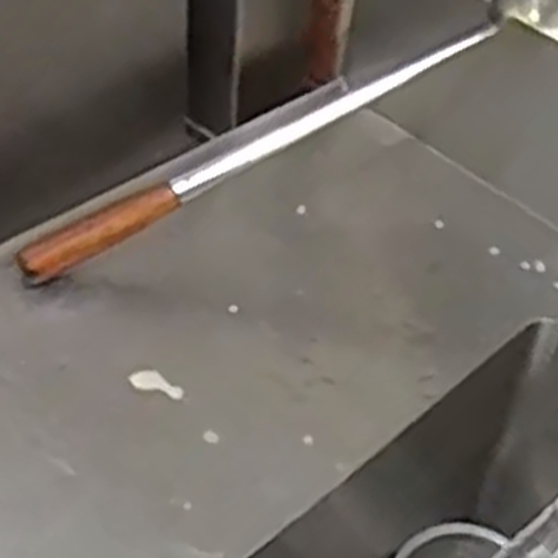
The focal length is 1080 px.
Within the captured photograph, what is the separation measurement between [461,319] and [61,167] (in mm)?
390

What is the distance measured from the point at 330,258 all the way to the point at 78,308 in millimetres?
213

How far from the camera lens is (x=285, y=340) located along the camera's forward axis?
827 millimetres

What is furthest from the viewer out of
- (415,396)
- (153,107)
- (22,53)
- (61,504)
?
(153,107)

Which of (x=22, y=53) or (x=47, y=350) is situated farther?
(x=22, y=53)

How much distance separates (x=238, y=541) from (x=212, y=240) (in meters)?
0.28

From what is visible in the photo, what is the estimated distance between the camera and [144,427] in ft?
2.46

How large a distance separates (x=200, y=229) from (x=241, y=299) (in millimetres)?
83

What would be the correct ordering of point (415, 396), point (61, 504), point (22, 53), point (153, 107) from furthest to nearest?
point (153, 107) → point (22, 53) → point (415, 396) → point (61, 504)

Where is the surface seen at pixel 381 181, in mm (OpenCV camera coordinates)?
(92, -88, 967)

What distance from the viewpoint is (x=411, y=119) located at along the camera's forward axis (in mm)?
1000

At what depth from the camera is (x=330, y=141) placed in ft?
3.27

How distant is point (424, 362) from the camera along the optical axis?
0.81 metres

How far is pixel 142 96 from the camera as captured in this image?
99.4 cm

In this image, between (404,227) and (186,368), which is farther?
(404,227)

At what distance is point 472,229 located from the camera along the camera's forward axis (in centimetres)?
93.3

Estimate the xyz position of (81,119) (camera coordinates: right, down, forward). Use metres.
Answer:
(-0.179, -0.144, 0.976)

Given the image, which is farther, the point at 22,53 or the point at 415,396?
the point at 22,53

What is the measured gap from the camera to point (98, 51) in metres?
0.94

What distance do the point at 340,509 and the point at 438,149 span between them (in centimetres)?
37.8

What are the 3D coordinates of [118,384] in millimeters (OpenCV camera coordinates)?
(-113, 73, 775)

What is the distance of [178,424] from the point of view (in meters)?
0.76

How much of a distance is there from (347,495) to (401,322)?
16.2 centimetres
